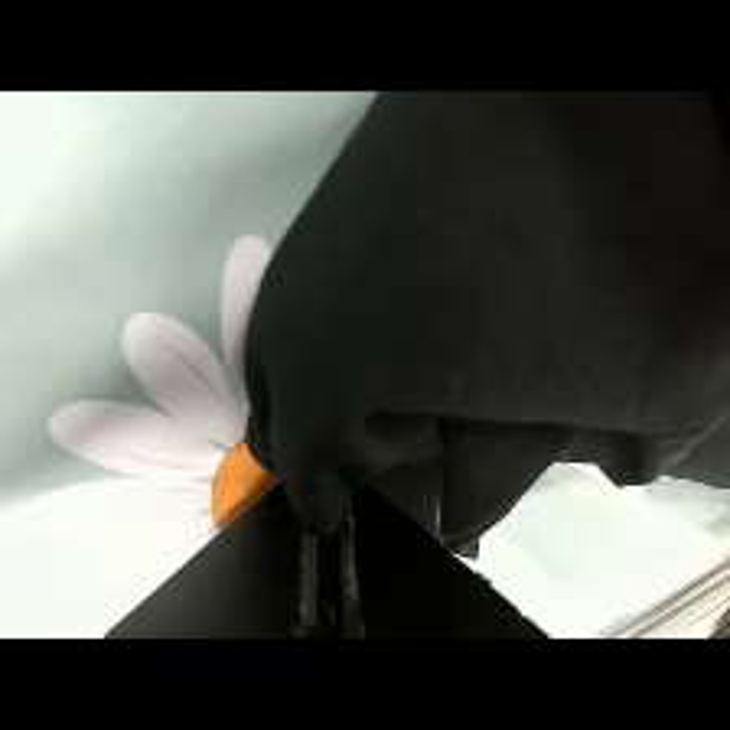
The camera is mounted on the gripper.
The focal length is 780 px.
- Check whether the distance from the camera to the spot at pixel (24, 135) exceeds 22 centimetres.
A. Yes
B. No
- B. No
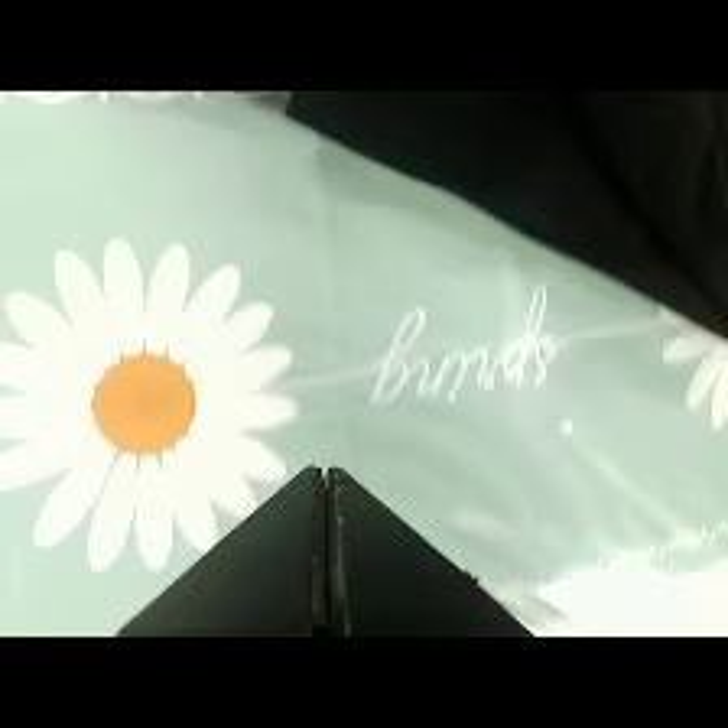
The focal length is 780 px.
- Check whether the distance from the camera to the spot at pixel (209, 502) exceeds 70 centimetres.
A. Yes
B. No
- B. No
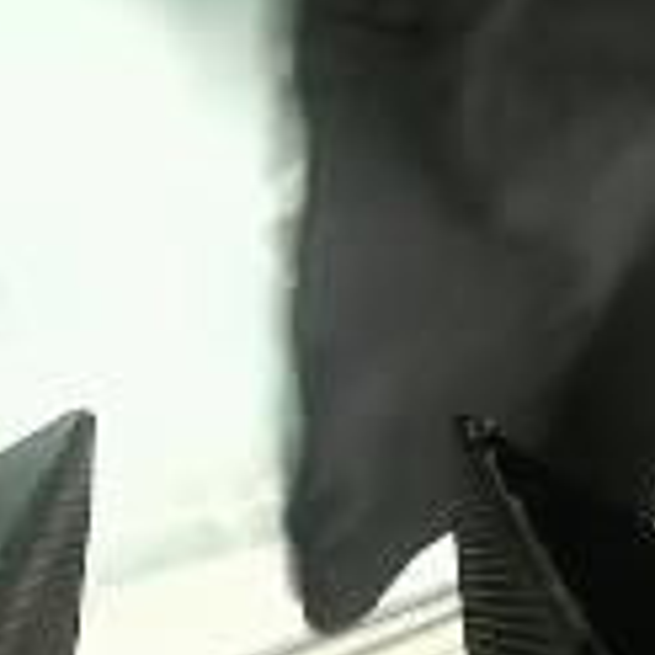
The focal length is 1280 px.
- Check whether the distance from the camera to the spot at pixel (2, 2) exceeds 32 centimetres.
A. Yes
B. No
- B. No
